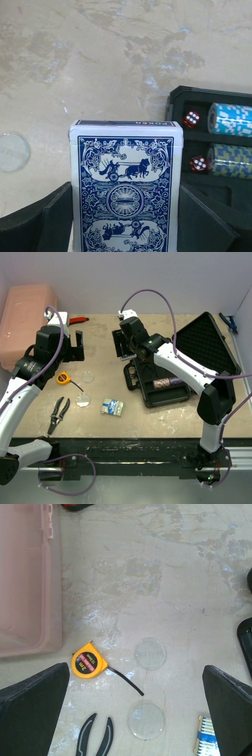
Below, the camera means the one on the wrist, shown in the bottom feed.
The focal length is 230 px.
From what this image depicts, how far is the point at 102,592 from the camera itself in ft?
1.52

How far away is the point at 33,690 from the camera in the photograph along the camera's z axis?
0.342ft

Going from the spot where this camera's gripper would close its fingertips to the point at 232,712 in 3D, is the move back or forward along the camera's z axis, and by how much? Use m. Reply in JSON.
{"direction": "back", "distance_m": 0.054}

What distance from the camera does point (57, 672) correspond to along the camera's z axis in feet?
0.43

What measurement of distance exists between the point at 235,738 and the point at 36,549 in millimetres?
348

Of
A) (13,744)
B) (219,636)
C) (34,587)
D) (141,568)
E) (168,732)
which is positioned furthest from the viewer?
(141,568)

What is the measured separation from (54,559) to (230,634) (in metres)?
0.35

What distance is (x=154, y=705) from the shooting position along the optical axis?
409 millimetres

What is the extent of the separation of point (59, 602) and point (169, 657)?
22.9 centimetres

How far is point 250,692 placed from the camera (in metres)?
0.09

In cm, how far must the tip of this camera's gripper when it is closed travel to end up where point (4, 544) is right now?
23.2

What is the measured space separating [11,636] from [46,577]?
0.369 ft

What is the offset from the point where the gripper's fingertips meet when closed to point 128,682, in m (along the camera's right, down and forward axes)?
(-0.001, 0.073, 0.273)

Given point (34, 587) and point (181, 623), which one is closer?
point (34, 587)

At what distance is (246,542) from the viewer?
1.538ft

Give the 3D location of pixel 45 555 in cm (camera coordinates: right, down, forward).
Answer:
(-12.4, -11.5, 36.1)

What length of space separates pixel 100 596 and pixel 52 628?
0.436 feet

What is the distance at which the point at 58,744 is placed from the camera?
1.340 feet

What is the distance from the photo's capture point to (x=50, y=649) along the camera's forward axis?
1.268ft

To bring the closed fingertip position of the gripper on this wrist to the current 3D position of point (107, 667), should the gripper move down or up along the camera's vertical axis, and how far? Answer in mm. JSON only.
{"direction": "down", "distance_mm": 43}

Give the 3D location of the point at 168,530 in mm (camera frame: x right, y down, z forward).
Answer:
(93, -215, 485)

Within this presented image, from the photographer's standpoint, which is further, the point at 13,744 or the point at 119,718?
the point at 119,718

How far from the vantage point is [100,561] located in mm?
480

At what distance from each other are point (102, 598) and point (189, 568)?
19.0cm

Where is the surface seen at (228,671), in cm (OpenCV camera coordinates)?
(19.6, 8.0, 41.4)

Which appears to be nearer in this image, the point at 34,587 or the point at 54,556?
the point at 34,587

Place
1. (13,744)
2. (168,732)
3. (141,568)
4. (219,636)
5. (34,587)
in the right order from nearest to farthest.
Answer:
(13,744)
(34,587)
(168,732)
(219,636)
(141,568)
